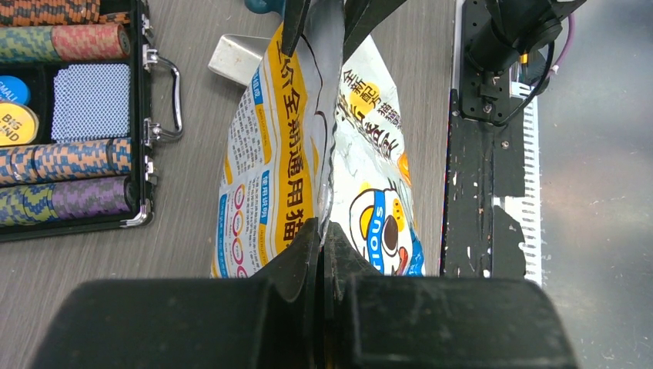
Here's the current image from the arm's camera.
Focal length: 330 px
> camera to point (238, 232) distance pls
Answer in metres.
0.219
> Could you tell me how far apart point (507, 23) and point (238, 232) really are? Answer in metres.
0.377
> Looking at this photo, what's the depth of point (283, 35)? Answer in metres.
0.153
> Estimate how far from the lens point (507, 23) is. Answer in metres.
0.377
